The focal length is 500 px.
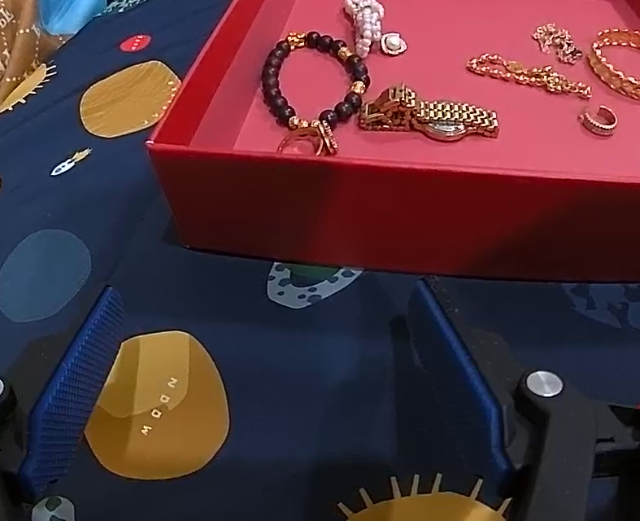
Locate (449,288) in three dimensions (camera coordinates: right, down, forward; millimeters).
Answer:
(41, 10, 157)

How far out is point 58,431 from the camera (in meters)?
0.07

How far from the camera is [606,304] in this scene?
0.15 m

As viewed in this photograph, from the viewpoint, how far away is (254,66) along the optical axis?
0.21 m

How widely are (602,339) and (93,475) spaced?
6.17 inches

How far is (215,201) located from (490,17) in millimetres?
208

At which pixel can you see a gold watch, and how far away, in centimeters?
(433,117), 19.5 centimeters

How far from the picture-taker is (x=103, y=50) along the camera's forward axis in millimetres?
262

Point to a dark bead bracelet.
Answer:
[315, 85]

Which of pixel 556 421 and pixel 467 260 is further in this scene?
pixel 467 260

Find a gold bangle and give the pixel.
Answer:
[633, 64]

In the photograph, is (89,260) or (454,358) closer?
(454,358)

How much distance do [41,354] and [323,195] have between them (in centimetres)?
8.4

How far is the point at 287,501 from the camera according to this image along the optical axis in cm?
12.4

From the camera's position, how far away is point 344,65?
9.04 inches

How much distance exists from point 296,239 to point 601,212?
3.61 inches

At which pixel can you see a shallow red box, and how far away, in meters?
(489, 219), 0.133 meters

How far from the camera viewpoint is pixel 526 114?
0.20 meters

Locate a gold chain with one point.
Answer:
(526, 74)

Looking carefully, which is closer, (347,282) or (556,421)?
(556,421)

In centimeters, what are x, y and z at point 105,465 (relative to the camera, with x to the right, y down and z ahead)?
(-5.9, 6.3, 12.8)

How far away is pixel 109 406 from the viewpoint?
0.454 ft
